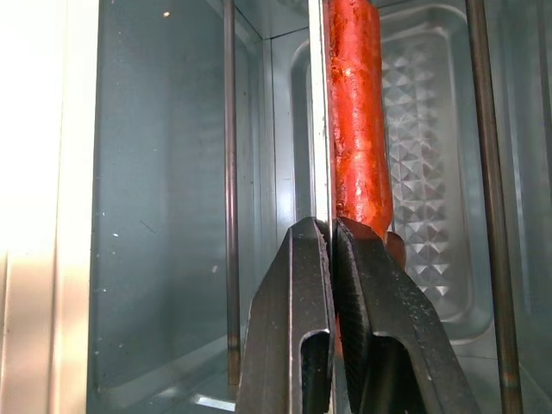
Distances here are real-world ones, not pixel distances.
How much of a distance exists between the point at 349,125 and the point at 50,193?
10.2 centimetres

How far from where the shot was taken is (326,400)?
0.067 meters

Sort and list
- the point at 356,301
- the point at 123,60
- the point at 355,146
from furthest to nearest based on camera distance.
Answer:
1. the point at 123,60
2. the point at 355,146
3. the point at 356,301

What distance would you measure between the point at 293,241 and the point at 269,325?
0.078 ft

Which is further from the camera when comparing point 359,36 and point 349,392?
point 359,36

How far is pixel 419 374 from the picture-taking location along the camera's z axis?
5.3 cm

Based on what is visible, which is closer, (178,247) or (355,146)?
(355,146)

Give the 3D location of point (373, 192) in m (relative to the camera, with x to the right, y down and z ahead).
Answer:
(0.029, -0.004, 0.100)

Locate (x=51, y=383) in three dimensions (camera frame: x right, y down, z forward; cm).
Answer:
(-7.2, 5.7, 11.0)

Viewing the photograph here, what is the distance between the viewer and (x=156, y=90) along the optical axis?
0.684 ft

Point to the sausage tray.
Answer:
(414, 173)

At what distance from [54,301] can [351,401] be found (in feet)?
0.327

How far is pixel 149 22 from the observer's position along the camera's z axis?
0.205 meters

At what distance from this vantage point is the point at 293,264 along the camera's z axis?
7.2cm

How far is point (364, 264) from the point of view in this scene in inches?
2.77

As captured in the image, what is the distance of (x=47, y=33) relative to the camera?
12.3cm

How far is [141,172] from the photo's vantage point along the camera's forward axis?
18.8 centimetres
